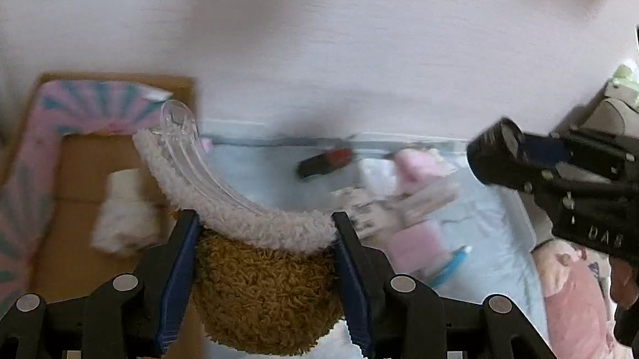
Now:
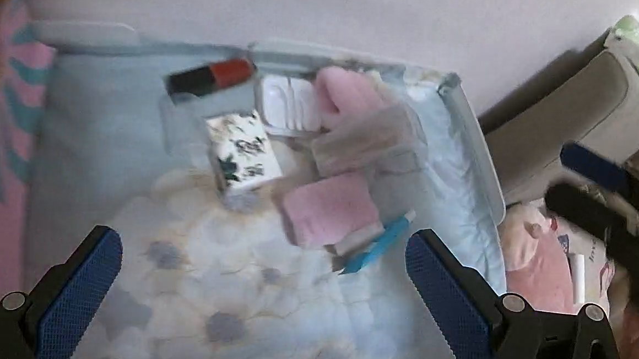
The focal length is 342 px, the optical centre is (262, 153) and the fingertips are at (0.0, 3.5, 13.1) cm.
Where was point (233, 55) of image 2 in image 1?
[338, 145]
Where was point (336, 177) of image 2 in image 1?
[415, 226]
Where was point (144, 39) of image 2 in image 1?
[278, 135]
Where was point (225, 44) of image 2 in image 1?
[333, 137]
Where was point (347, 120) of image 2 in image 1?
[420, 186]
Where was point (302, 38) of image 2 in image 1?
[383, 129]
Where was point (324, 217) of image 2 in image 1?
[413, 251]
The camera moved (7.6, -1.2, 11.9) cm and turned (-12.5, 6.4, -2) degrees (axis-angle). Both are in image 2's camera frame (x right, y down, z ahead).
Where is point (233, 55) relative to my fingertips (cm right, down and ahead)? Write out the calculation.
Match in image 1: (338, 145)
Lens distortion: small
Without the rotation = (338, 145) rotated by (12.5, -6.4, 2) degrees = (302, 72)
Disparity in x = 302 - 233 = 69 px
Pixels from centre = 302 - 262 = 40 px
Depth = (focal length * move right - pixels from centre * move ahead) / disparity = (342 * 7.6 - 40 * 11.9) / 69 = (2599.2 - 476) / 69 = 2123.2 / 69 = 30.8 cm
Right of the camera ~ -2.7 cm
Down from the camera ~ -9.1 cm
Offset = (right, down, depth) - fingertips = (-2.7, -9.1, 30.8) - (0.0, 3.5, 13.1) = (-2.7, -12.6, 17.7) cm
Would closing now pinch that exact spot? no
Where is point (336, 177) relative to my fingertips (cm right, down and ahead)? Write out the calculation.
Match in image 1: (415, 226)
Lens distortion: too large to triangulate
Estimated depth ~ 25.7 cm
Right of the camera = (x - centre x) * depth / focal length = (336 - 262) * 25.7 / 342 = 5.6 cm
Down from the camera = (y - centre y) * depth / focal length = (177 - 153) * 25.7 / 342 = 1.8 cm
Offset = (right, down, depth) - fingertips = (5.6, 1.8, 25.7) - (0.0, 3.5, 13.1) = (5.6, -1.7, 12.6) cm
Would closing now pinch that exact spot? no
